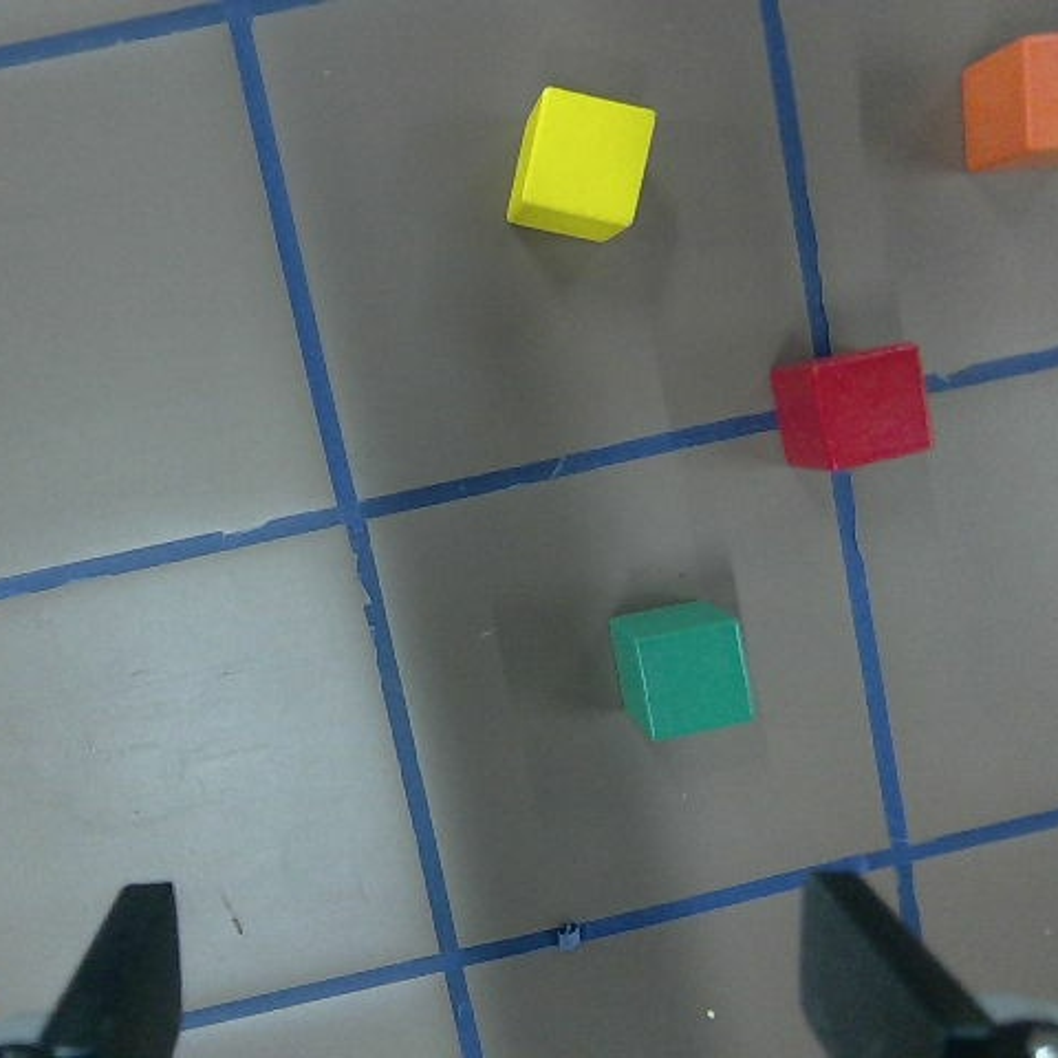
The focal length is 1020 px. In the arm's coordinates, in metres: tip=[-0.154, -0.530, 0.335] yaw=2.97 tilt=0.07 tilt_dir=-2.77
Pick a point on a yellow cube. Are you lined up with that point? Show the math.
Yellow cube: pixel (585, 148)
Going straight down, the gripper lands at: (394, 595)
Error right in the picture ~ 0.083 m
Error up in the picture ~ 0.195 m
Picture right, in the arm's axes = (cos(yaw), sin(yaw)) = (cos(2.97), sin(2.97)) = (-0.985, 0.171)
Picture up, in the arm's axes = (-sin(yaw), cos(yaw)) = (-0.171, -0.985)
Move = error right * picture right + error up * picture up = 0.083 * (-0.985, 0.171) + 0.195 * (-0.171, -0.985) = (-0.115, -0.178) m
Goal = tip + move = (-0.154, -0.530) + (-0.115, -0.178) = (-0.269, -0.708) m
Distance to move = sqrt((-0.115)**2 + (-0.178)**2) = 0.212 m
Lined up (within 0.02 m)? 0.212 >= 0.02, so no
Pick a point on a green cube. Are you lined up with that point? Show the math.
Green cube: pixel (684, 673)
Going straight down, the gripper lands at: (394, 595)
Error right in the picture ~ 0.130 m
Error up in the picture ~ -0.033 m
Picture right, in the arm's axes = (cos(yaw), sin(yaw)) = (cos(2.97), sin(2.97)) = (-0.985, 0.171)
Picture up, in the arm's axes = (-sin(yaw), cos(yaw)) = (-0.171, -0.985)
Move = error right * picture right + error up * picture up = 0.130 * (-0.985, 0.171) + (-0.033) * (-0.171, -0.985) = (-0.122, 0.055) m
Goal = tip + move = (-0.154, -0.530) + (-0.122, 0.055) = (-0.276, -0.475) m
Distance to move = sqrt((-0.122)**2 + 0.055**2) = 0.134 m
Lined up (within 0.02 m)? 0.134 >= 0.02, so no
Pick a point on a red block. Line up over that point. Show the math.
Red block: pixel (854, 408)
Going straight down, the gripper lands at: (394, 595)
Error right in the picture ~ 0.205 m
Error up in the picture ~ 0.084 m
Picture right, in the arm's axes = (cos(yaw), sin(yaw)) = (cos(2.97), sin(2.97)) = (-0.985, 0.171)
Picture up, in the arm's axes = (-sin(yaw), cos(yaw)) = (-0.171, -0.985)
Move = error right * picture right + error up * picture up = 0.205 * (-0.985, 0.171) + 0.084 * (-0.171, -0.985) = (-0.216, -0.048) m
Goal = tip + move = (-0.154, -0.530) + (-0.216, -0.048) = (-0.370, -0.578) m
Distance to move = sqrt((-0.216)**2 + (-0.048)**2) = 0.221 m
Already lined up (within 0.02 m)? 0.221 >= 0.02, so no
